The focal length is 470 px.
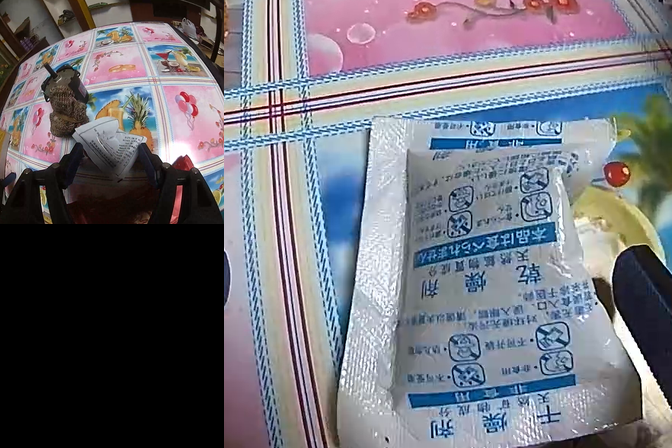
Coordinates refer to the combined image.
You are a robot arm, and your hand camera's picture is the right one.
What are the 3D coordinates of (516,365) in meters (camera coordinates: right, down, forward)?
(0.016, 0.034, 0.107)

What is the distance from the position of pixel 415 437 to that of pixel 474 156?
3.02 inches

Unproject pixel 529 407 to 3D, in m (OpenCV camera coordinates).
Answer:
(0.019, 0.044, 0.104)

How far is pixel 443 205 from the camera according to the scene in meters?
0.124

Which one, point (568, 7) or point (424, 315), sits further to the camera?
point (568, 7)

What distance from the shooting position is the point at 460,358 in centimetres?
10.8

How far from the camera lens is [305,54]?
0.143 meters

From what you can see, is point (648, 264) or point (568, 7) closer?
point (648, 264)

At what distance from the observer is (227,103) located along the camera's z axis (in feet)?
0.439

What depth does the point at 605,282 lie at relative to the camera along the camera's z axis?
0.414 feet

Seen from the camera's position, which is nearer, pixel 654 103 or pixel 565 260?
pixel 565 260

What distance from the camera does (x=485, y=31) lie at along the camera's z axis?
0.154 meters

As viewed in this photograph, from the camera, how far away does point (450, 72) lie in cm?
14.6

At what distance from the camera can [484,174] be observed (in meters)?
0.126

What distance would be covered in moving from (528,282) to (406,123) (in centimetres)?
6.0

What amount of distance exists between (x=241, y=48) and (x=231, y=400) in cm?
11.3

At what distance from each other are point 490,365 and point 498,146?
0.202 ft
